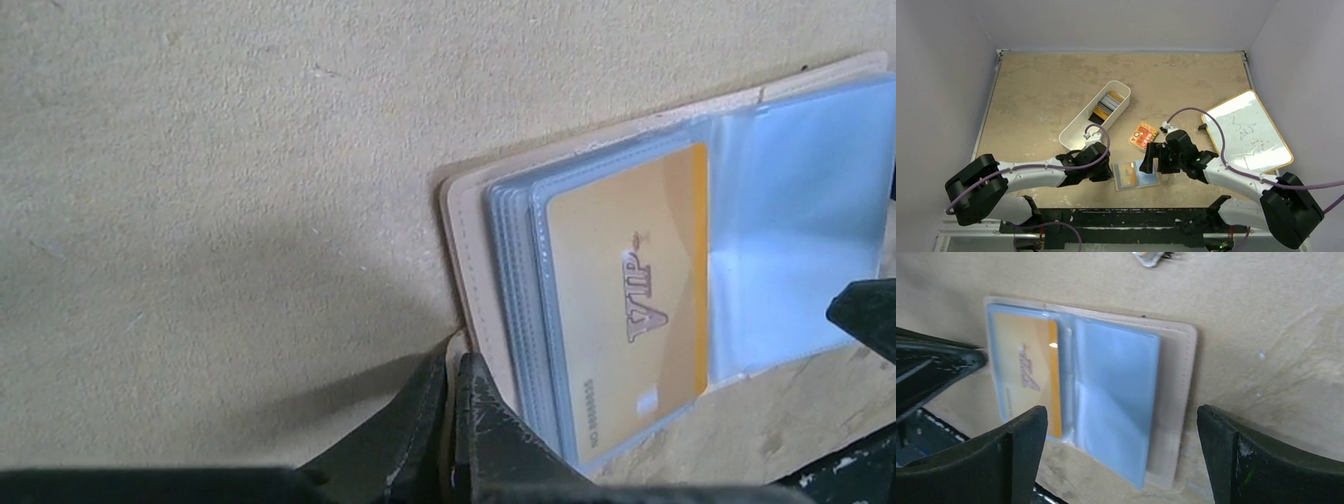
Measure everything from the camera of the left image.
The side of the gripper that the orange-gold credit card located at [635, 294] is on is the right.
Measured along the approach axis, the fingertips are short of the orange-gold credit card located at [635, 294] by 2.2 centimeters.
